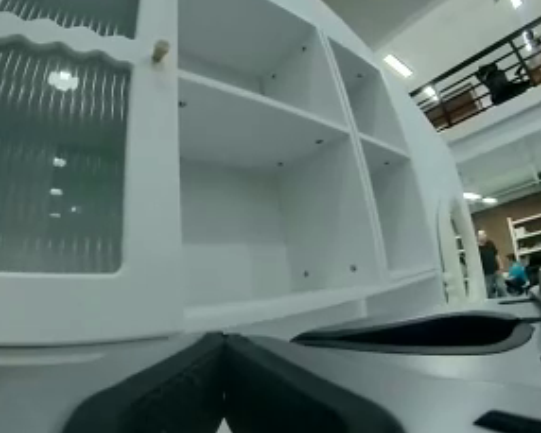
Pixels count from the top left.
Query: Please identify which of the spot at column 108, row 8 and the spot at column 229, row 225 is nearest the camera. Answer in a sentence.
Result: The spot at column 108, row 8 is in front.
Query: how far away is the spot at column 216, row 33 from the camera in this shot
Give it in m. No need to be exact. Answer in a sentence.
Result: I'd say 0.61m.
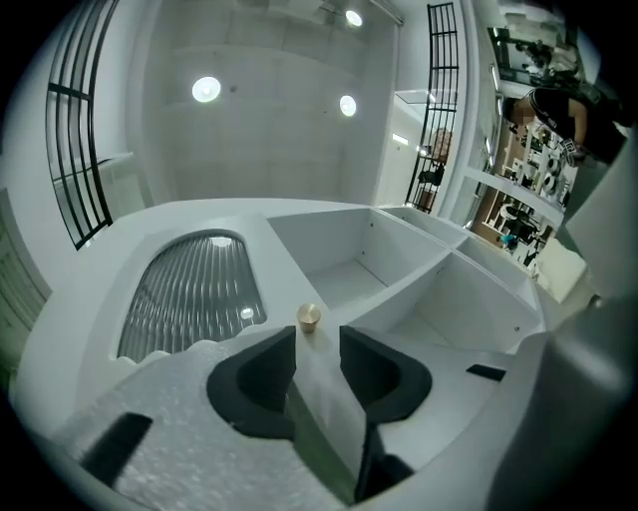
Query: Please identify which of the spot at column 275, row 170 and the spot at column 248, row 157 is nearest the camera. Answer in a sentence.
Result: The spot at column 248, row 157 is in front.
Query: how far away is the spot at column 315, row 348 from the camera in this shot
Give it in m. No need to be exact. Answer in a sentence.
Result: I'd say 0.12m.
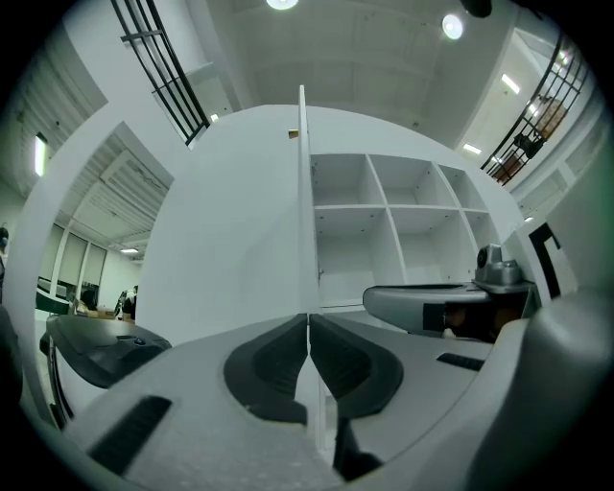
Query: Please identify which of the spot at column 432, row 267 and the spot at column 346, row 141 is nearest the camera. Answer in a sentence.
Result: The spot at column 432, row 267 is in front.
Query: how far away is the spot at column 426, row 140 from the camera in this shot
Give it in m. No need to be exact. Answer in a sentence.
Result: I'd say 1.06m.
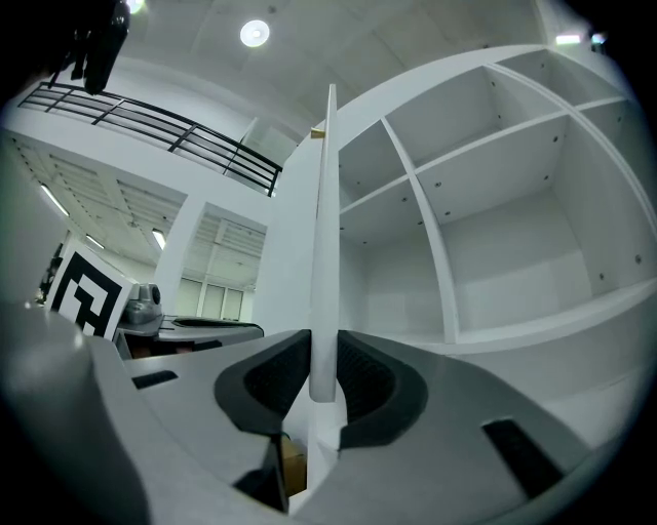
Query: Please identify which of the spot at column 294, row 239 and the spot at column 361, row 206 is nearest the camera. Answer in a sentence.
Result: The spot at column 361, row 206 is in front.
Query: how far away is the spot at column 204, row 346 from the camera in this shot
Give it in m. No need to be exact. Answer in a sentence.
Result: I'd say 0.09m.
